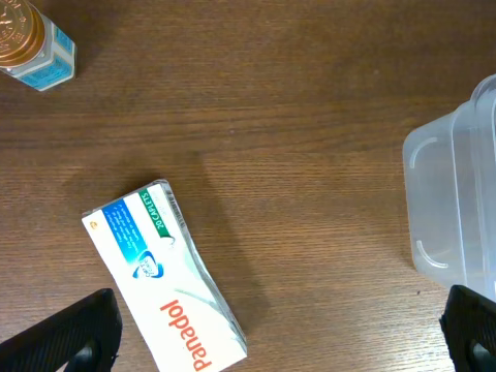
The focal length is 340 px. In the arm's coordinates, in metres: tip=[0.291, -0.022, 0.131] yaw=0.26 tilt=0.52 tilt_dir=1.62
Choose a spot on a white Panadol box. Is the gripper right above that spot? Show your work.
White Panadol box: pixel (186, 321)
Where the gripper would land: (259, 245)
Offset right in the picture ≈ -0.044 m
Offset up in the picture ≈ -0.040 m
Picture right, in the arm's axes = (cos(yaw), sin(yaw)) = (cos(0.26), sin(0.26)) = (0.966, 0.257)
Picture up, in the arm's axes = (-sin(yaw), cos(yaw)) = (-0.257, 0.966)
Move = offset right * picture right + offset up * picture up = -0.044 * (0.966, 0.257) + (-0.040) * (-0.257, 0.966) = (-0.032, -0.050) m
New position = tip + move = (0.291, -0.022) + (-0.032, -0.050) = (0.259, -0.072) m
Length of the move = sqrt((-0.032)^2 + (-0.050)^2) = 0.059 m
Lined up (within 0.02 m)? 0.059 >= 0.02, so no
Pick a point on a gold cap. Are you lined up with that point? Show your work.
Gold cap: pixel (0, 27)
Where the gripper would land: (259, 245)
Offset right in the picture ≈ -0.137 m
Offset up in the picture ≈ 0.118 m
Picture right, in the arm's axes = (cos(yaw), sin(yaw)) = (cos(0.26), sin(0.26)) = (0.966, 0.257)
Picture up, in the arm's axes = (-sin(yaw), cos(yaw)) = (-0.257, 0.966)
Move = offset right * picture right + offset up * picture up = -0.137 * (0.966, 0.257) + 0.118 * (-0.257, 0.966) = (-0.163, 0.079) m
New position = tip + move = (0.291, -0.022) + (-0.163, 0.079) = (0.128, 0.057) m
Length of the move = sqrt((-0.163)^2 + 0.079^2) = 0.181 m
Lined up (within 0.02 m)? 0.181 >= 0.02, so no
